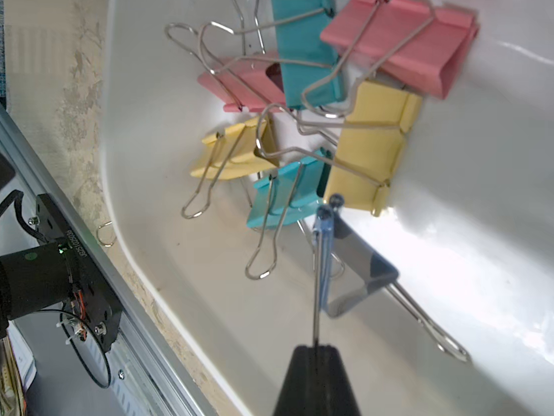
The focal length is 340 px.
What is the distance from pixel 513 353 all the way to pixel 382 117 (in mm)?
100

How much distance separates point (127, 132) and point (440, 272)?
16.3cm

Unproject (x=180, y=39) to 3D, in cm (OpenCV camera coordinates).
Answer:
(-4.8, -8.0, 16.9)

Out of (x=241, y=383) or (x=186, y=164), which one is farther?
(x=186, y=164)

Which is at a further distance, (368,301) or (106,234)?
(106,234)

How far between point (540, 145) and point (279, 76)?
0.11 m

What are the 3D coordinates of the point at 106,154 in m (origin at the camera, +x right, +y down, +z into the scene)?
(-0.084, -0.026, 0.179)

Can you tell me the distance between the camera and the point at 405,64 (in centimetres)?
11.0

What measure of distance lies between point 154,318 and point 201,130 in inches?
7.98

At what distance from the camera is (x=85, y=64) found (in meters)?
0.33

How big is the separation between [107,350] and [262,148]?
1.098ft

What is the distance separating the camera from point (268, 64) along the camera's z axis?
0.16m

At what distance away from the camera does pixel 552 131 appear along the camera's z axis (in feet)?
0.33

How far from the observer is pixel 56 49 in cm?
36.9

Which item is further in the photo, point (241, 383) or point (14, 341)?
point (14, 341)

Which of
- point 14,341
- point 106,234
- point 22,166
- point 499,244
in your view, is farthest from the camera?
point 14,341

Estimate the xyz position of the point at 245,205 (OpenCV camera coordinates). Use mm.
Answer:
(-18, -2, 209)

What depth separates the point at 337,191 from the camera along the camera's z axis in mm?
142

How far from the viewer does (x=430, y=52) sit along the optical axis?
10.6cm

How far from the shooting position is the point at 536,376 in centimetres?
12.2

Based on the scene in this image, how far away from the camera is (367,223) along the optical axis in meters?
0.16

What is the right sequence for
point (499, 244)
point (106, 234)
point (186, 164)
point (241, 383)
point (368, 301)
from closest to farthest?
point (499, 244)
point (241, 383)
point (368, 301)
point (186, 164)
point (106, 234)

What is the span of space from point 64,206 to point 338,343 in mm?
393
